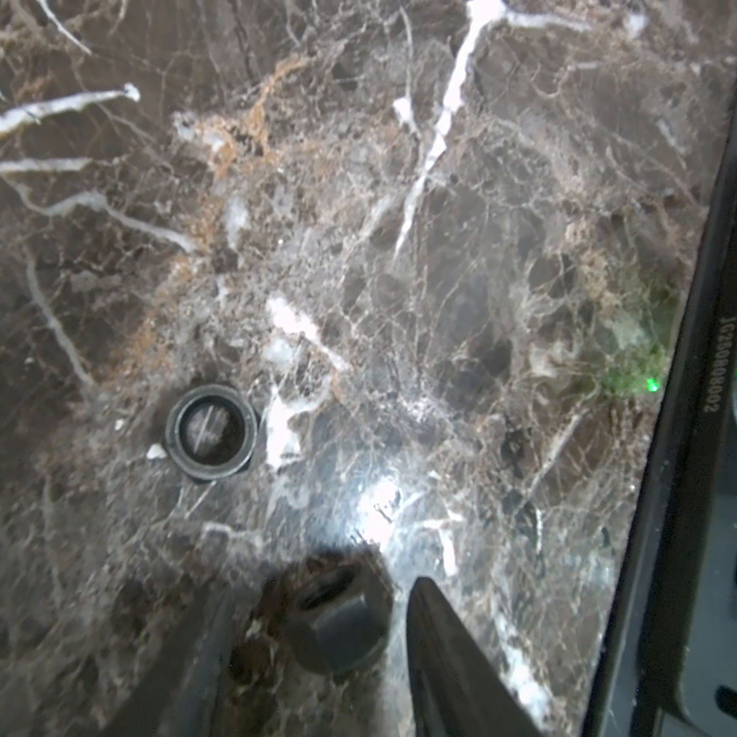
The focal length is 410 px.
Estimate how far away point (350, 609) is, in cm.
8.6
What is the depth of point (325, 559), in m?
0.106
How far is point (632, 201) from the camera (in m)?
0.150
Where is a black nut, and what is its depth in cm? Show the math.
Location: (341, 610)
Edge pixels: (322, 573), (358, 667)
Size in the image = √((358 - 322)² + (667 - 573)²) = 101 px
Physical size ≈ 2.1 cm
Depth = focal length · physical size / size in the image = 410 · 2.1 / 101 = 8.5 cm
